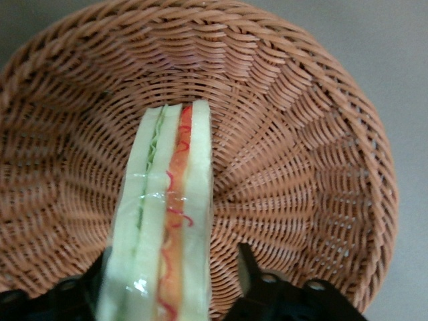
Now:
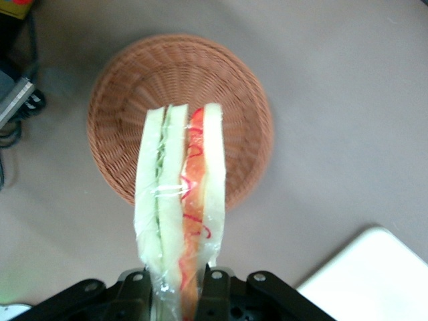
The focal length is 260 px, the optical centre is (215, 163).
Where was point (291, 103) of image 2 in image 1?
[408, 162]
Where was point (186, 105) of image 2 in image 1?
moved
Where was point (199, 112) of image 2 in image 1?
moved
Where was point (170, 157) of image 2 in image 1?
moved
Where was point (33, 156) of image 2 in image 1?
out of view
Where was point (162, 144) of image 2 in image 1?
moved
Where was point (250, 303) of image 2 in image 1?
on the gripper
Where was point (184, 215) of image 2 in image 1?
moved
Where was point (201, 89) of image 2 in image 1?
[230, 123]
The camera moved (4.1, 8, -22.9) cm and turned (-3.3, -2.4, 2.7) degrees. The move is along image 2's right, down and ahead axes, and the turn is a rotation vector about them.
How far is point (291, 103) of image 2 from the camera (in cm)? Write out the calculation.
In image 1: (408, 162)
Lens distortion: small
Without the rotation = (408, 162) rotated by (3.3, 2.4, -2.7) degrees = (425, 137)
Disparity in x = 425 - 291 = 134 px
Pixels from centre = 425 - 215 = 210 px
Depth = (focal length * move right - pixels from centre * move ahead) / disparity = (260 * 4.1 - 210 * (-22.9)) / 134 = (1066 - (-4809)) / 134 = 5875 / 134 = 43.8 cm
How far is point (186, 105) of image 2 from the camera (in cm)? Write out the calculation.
In image 1: it moved, so can't triangulate
Depth: about 17.5 cm
